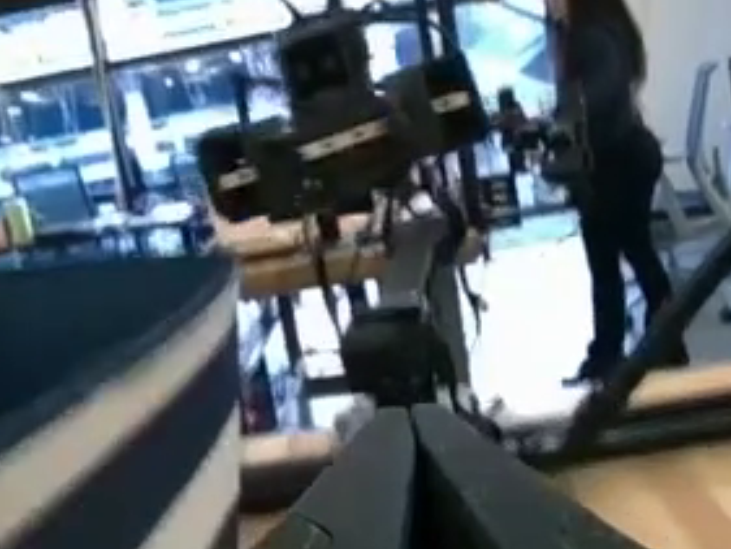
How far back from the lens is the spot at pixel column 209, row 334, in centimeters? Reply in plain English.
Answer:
From the viewpoint of this photo, the spot at pixel column 209, row 334 is 48.2 centimeters away.
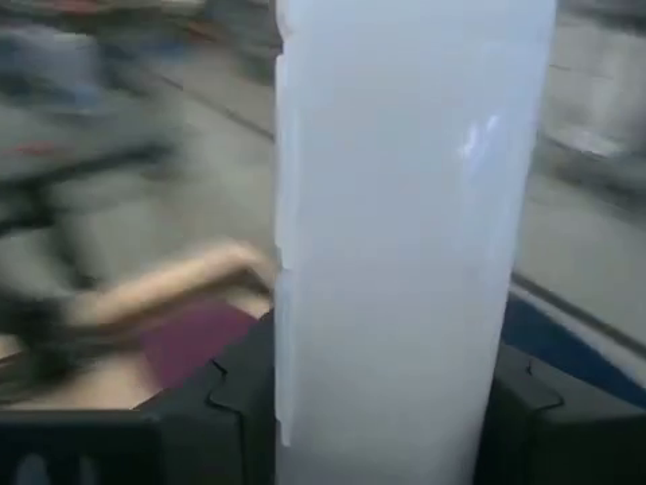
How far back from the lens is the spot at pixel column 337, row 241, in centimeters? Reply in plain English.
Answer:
From the viewpoint of this photo, the spot at pixel column 337, row 241 is 6.1 centimeters away.
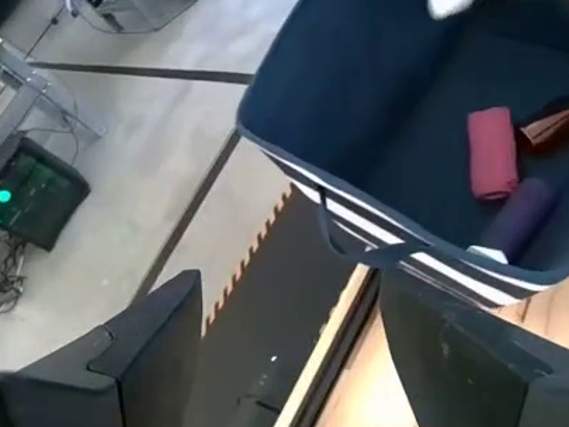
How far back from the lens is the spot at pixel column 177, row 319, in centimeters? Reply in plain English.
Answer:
From the viewpoint of this photo, the spot at pixel column 177, row 319 is 8.1 centimeters away.
